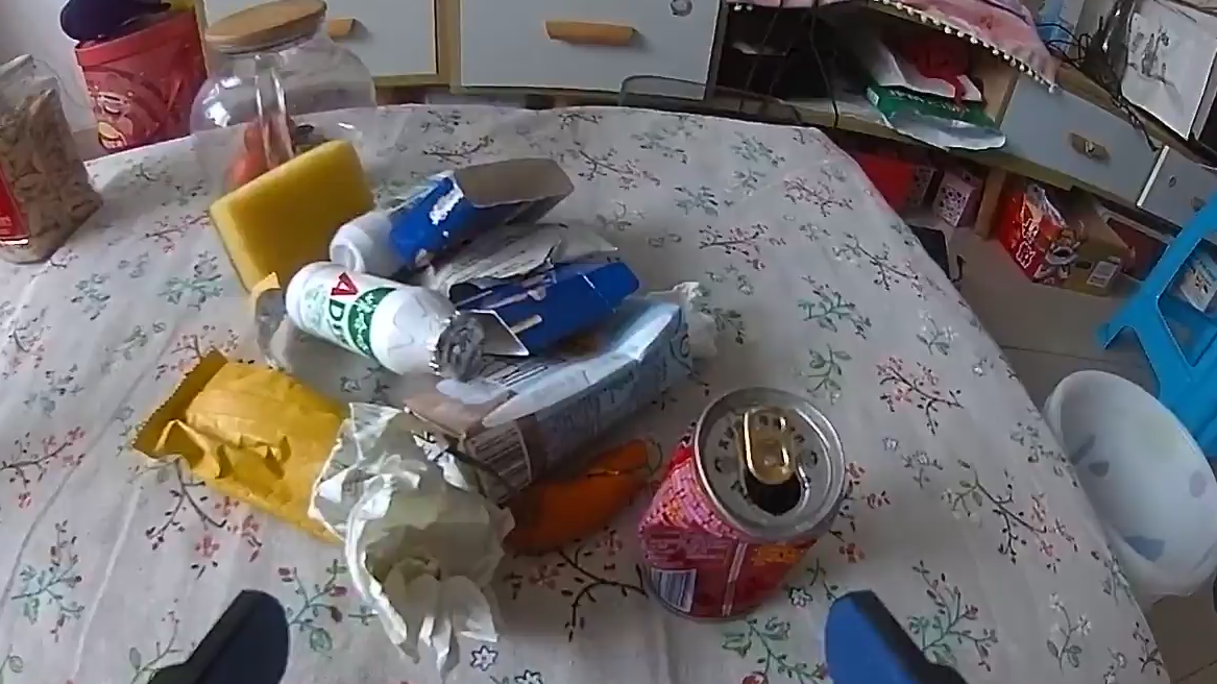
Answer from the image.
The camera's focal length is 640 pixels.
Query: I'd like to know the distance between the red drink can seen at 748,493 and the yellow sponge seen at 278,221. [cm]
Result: 26.6
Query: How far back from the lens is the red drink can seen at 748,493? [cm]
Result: 17.4
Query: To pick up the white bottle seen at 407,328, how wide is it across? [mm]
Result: 33
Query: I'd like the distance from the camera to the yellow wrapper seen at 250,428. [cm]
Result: 24.8
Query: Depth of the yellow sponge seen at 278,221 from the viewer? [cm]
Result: 30.2
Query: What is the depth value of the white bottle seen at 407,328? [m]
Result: 0.242
